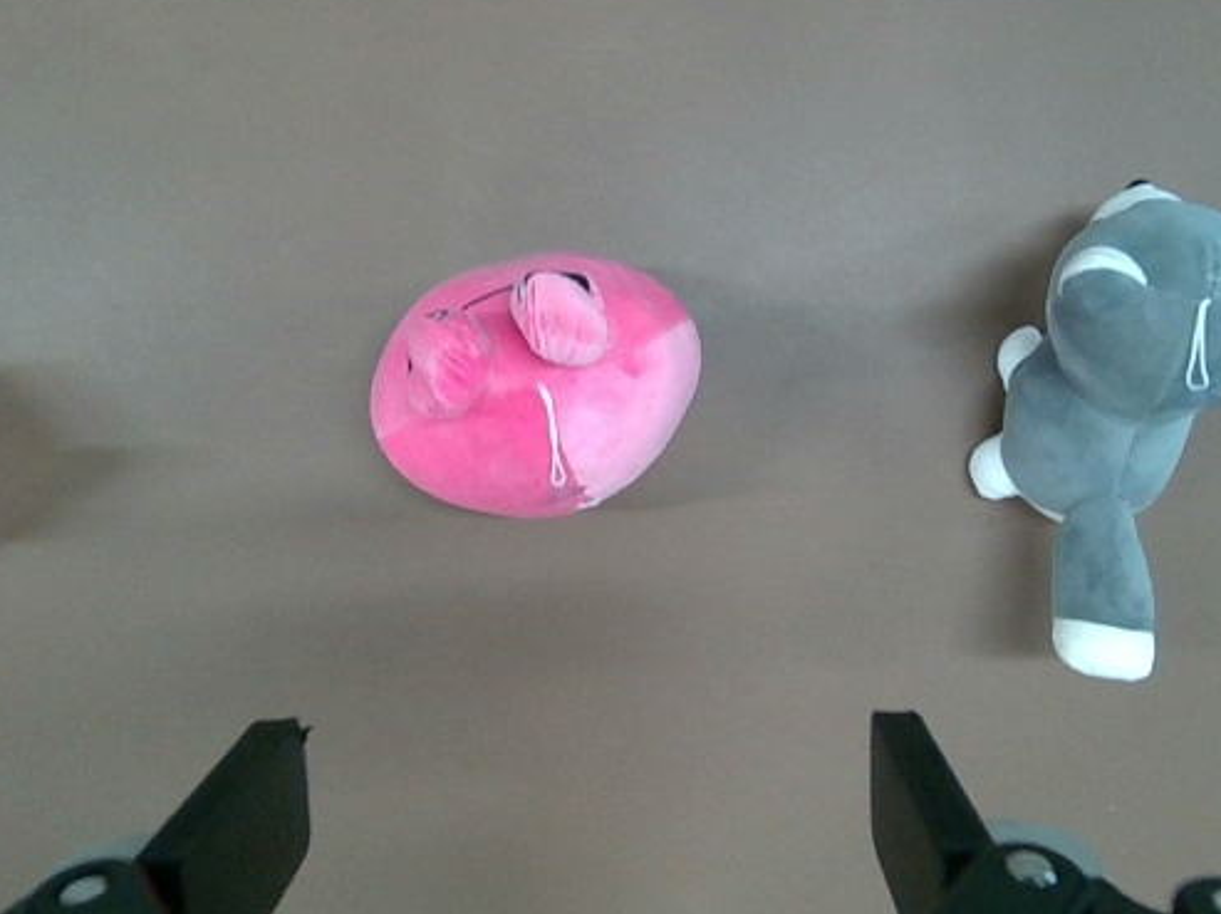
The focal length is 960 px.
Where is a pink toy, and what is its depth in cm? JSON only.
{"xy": [533, 385], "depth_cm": 47.0}
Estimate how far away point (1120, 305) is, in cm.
47.7
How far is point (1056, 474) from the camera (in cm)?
55.5
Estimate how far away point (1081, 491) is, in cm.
54.6
